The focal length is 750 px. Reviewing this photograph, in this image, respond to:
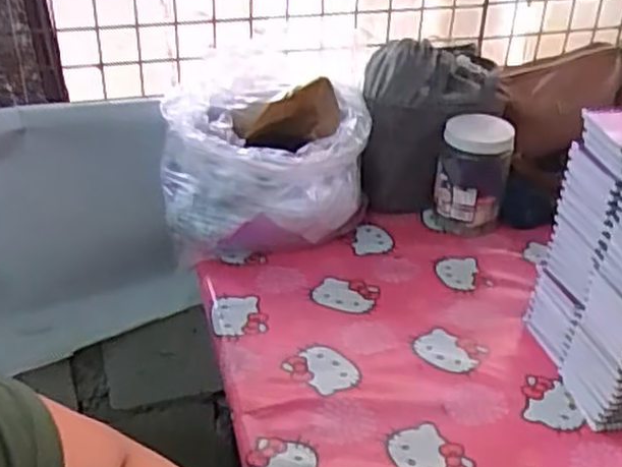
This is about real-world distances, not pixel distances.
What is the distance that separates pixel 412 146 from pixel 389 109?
2.60 inches

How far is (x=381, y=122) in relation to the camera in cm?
108.1

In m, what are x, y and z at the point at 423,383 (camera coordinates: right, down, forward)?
(0.128, 0.169, 0.850)

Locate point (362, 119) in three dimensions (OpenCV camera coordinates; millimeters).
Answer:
(71, -157, 1041)

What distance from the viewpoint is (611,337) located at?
30.12 inches

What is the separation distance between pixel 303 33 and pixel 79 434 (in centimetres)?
82.9

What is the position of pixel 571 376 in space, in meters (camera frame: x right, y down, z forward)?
(0.291, 0.160, 0.840)

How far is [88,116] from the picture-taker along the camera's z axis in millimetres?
1069

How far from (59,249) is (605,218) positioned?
0.769m

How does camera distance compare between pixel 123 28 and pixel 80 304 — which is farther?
pixel 80 304

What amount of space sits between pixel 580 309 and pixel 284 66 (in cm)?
54.7

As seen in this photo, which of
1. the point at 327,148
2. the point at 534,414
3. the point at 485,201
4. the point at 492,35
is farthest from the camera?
the point at 492,35

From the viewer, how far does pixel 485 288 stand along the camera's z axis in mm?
1000

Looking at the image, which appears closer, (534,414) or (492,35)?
(534,414)

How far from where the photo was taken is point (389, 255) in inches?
41.58

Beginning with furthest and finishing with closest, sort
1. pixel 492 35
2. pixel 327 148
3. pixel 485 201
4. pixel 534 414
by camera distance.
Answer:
pixel 492 35
pixel 485 201
pixel 327 148
pixel 534 414

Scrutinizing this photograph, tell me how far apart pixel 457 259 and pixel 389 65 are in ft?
0.935

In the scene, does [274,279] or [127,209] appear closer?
[274,279]

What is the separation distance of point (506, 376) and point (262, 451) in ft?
0.976

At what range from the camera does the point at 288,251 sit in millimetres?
1039

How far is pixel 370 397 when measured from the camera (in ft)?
2.721

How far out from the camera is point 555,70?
120.4 centimetres

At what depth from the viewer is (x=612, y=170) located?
0.748 m
